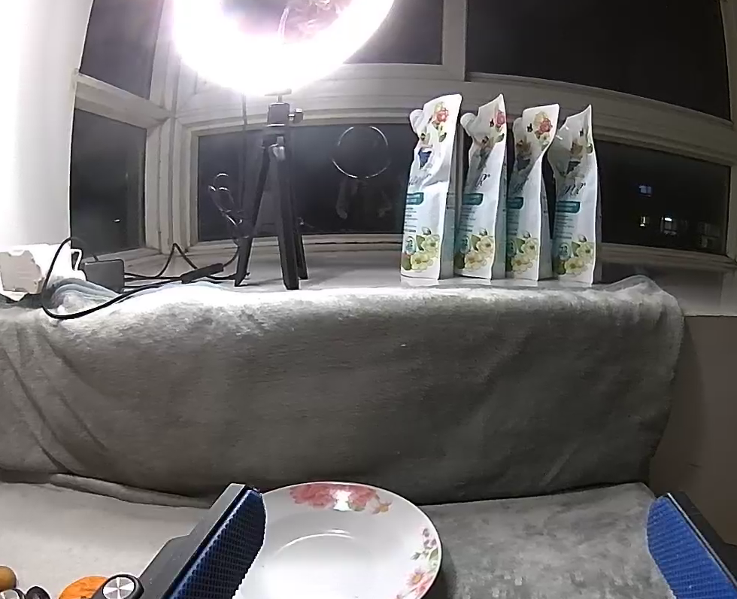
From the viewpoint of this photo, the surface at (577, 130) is 0.53 meters away.
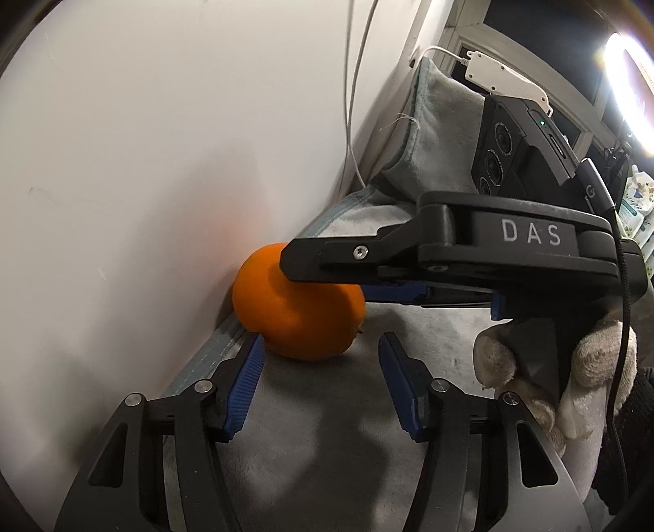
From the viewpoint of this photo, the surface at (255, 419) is 0.11 meters away.
